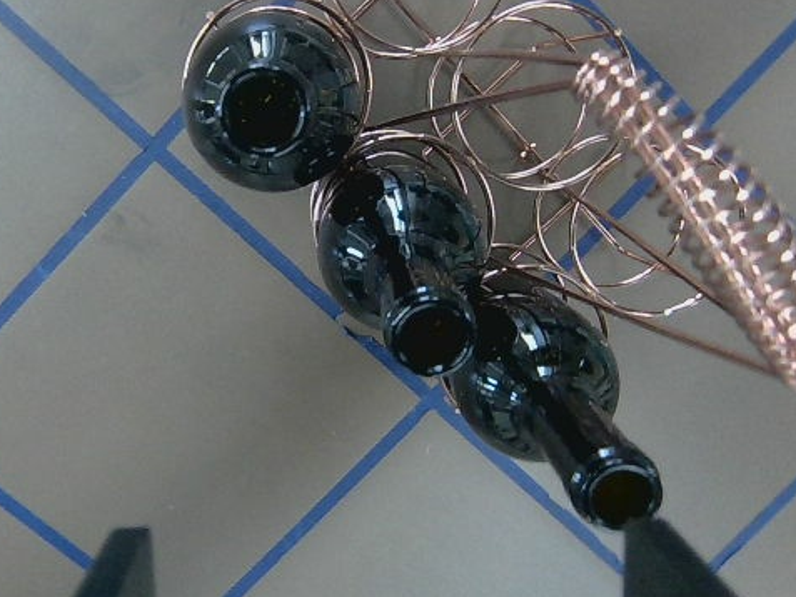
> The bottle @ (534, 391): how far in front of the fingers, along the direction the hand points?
14.9 cm
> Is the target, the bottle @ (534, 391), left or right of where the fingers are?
Right
